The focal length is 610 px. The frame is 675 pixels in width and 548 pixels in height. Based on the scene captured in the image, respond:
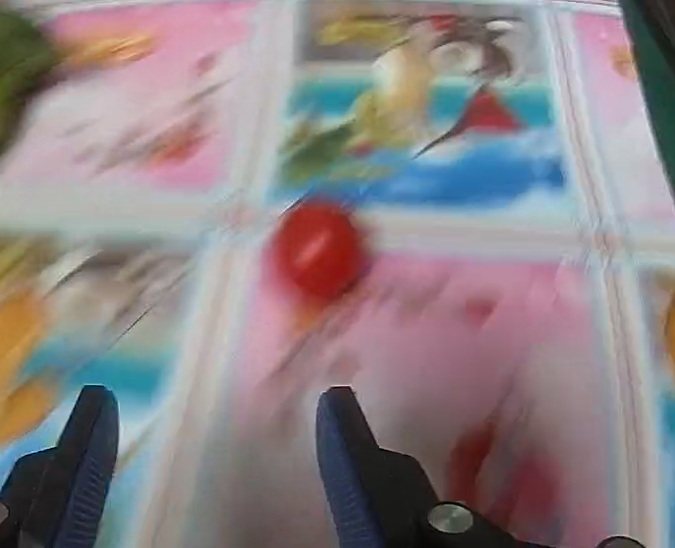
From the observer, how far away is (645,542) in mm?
150

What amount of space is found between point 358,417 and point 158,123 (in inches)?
7.57

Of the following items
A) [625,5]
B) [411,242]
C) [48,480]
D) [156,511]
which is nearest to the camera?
[48,480]

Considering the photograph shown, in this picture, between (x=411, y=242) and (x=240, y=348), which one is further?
(x=411, y=242)

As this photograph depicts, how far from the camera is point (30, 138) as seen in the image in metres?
0.252

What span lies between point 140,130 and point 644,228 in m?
0.218

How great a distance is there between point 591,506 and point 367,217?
0.417ft

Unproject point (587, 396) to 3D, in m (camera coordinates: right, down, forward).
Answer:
(0.081, 0.039, 0.179)

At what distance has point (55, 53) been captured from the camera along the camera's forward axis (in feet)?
0.783

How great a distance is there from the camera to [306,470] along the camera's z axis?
0.546 ft

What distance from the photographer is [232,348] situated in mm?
190

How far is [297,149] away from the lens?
9.59 inches

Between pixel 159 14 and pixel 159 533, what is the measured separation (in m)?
0.254

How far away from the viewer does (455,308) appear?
19.9 centimetres

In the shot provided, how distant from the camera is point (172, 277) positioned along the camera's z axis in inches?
8.13

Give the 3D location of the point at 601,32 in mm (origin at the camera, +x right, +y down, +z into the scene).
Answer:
(138, -115, 266)

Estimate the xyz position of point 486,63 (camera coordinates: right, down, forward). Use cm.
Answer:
(7.2, -9.5, 26.3)

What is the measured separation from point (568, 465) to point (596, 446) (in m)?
0.012

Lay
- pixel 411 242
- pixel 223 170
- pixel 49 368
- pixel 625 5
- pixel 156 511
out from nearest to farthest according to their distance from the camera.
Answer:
pixel 156 511
pixel 49 368
pixel 411 242
pixel 223 170
pixel 625 5

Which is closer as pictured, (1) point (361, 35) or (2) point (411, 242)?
(2) point (411, 242)

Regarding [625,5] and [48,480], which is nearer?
[48,480]

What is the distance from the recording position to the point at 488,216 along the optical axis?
8.75 inches

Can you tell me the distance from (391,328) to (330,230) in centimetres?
3.8
